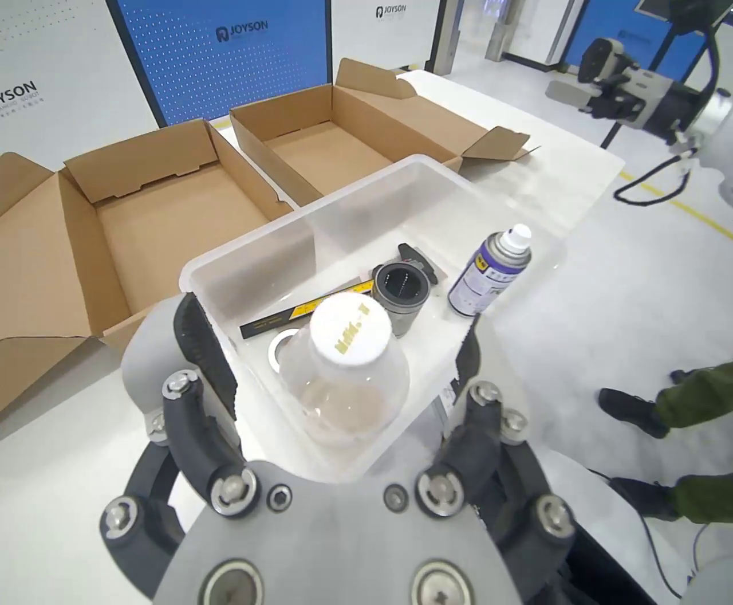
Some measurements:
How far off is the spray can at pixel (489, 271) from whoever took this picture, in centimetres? 25.1
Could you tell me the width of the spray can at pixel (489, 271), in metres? 0.045
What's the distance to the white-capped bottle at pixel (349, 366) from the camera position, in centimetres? 9.0
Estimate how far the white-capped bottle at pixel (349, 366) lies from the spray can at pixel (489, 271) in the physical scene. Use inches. 8.4
